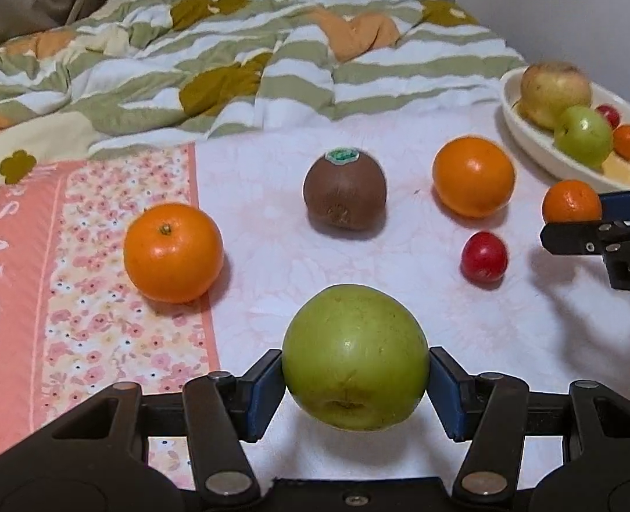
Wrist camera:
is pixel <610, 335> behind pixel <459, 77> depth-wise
No.
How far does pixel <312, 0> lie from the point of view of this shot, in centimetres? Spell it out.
One hundred four centimetres.
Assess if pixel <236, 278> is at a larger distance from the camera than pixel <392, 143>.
No.
